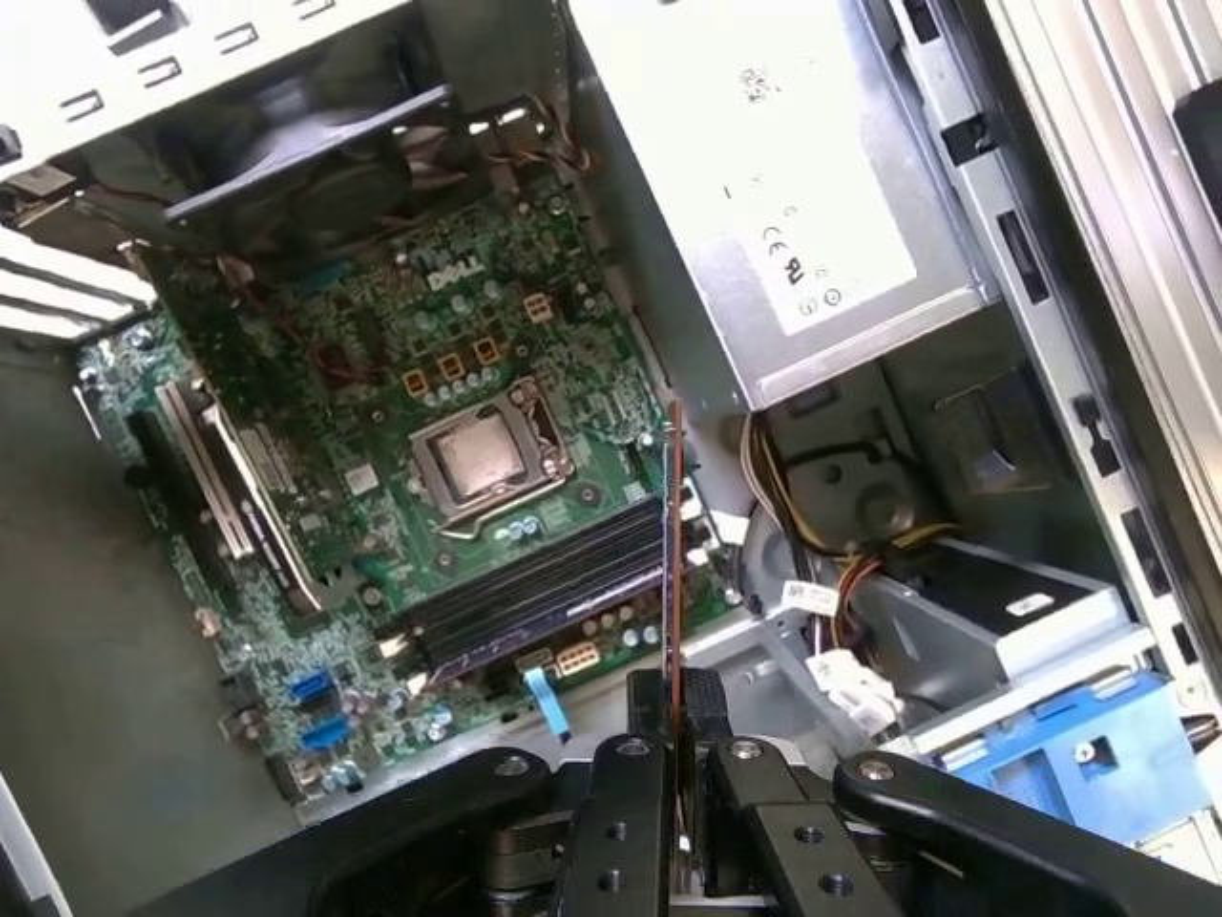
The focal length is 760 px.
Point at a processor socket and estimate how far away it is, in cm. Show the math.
Position in the image: (493, 453)
Opposite edges: (426, 488), (554, 424)
Apparent size = √((554 − 426)² + (488 − 424)²) = 143 px
Real size ≈ 6.7 cm
Distance from the camera = focal length × real size ÷ apparent size = 760 × 6.7 ÷ 143 = 35.6 cm
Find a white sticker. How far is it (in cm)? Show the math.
Position in the image: (808, 597)
Opposite edges: (782, 592), (837, 602)
Apparent size = √((837 − 782)² + (602 − 592)²) = 56 px
Real size ≈ 2.4 cm
Distance from the camera = focal length × real size ÷ apparent size = 760 × 2.4 ÷ 56 = 32.6 cm
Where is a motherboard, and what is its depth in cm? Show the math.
Position in the image: (392, 457)
Opposite edges: (169, 549), (650, 382)
Apparent size = √((650 − 169)² + (549 − 382)²) = 509 px
Real size ≈ 24.3 cm
Distance from the camera = focal length × real size ÷ apparent size = 760 × 24.3 ÷ 509 = 36.3 cm
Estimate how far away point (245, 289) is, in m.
0.345
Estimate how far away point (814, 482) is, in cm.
37.3
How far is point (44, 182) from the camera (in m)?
0.207
